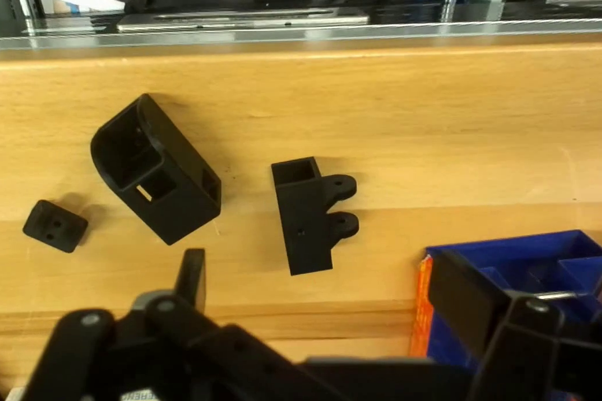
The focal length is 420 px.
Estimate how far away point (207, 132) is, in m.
0.289
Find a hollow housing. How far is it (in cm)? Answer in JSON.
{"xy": [183, 194], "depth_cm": 26.2}
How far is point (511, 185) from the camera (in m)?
0.319
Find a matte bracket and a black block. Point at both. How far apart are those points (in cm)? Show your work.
Matte bracket: at (303, 218), depth: about 29.2 cm
Black block: at (55, 227), depth: about 31.0 cm
Offset across the image: about 17.8 cm
Depth offset = 31.0 - 29.2 = 1.8 cm
Distance = sqrt(offset across the image^2 + depth offset^2) = sqrt(17.8^2 + 1.8^2) = 17.9 cm
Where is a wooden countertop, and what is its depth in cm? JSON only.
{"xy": [475, 133], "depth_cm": 29.6}
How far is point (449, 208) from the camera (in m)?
0.329
